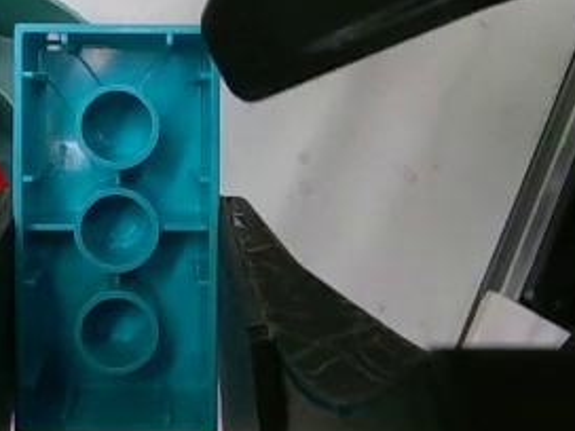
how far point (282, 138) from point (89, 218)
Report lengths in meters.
~0.289 m
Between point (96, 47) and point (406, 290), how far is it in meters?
It's about 0.315 m.
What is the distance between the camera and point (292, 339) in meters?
That's 0.086 m.
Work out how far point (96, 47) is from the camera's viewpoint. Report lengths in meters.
I'd say 0.128 m.
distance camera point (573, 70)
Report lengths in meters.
Roughly 0.462 m from the viewpoint.
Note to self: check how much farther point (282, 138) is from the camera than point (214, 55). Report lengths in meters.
Roughly 0.314 m farther from the camera.
